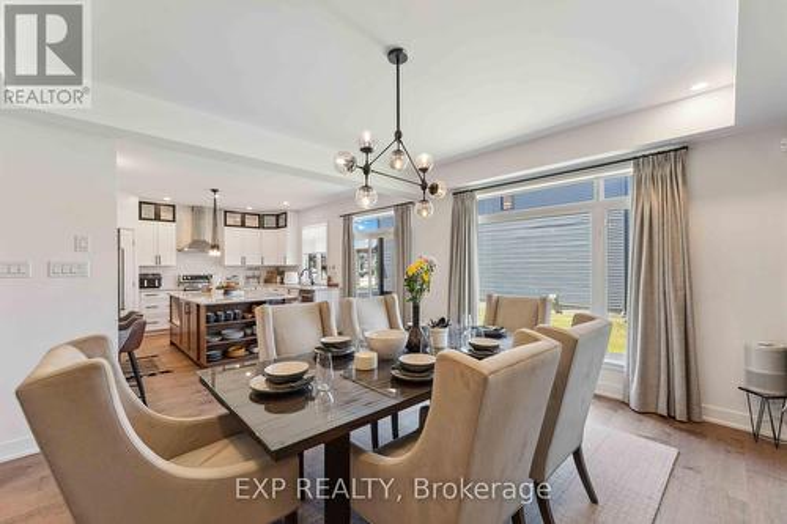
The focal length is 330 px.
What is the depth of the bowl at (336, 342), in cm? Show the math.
Edge pixels: (320, 341), (352, 341)
True size ≈ 20.5 cm
Size in the image = 352 − 320 = 32 px
Depth = focal length × true size / size in the image = 330 × 20.5 / 32 = 211.4 cm
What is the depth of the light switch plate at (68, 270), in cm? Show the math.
Edge pixels: (47, 269), (89, 269)
True size ≈ 32.2 cm
Size in the image = 89 − 47 = 42 px
Depth = focal length × true size / size in the image = 330 × 32.2 / 42 = 253.0 cm
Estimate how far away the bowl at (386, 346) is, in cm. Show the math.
Edge pixels: (365, 338), (407, 338)
True size ≈ 25.9 cm
Size in the image = 407 − 365 = 42 px
Depth = focal length × true size / size in the image = 330 × 25.9 / 42 = 203.5 cm
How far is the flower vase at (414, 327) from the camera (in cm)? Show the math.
Edge pixels: (418, 302), (413, 352)
True size ≈ 32.2 cm
Size in the image = √((418 − 413)² + (352 − 302)²) = 50 px
Depth = focal length × true size / size in the image = 330 × 32.2 / 50 = 212.5 cm
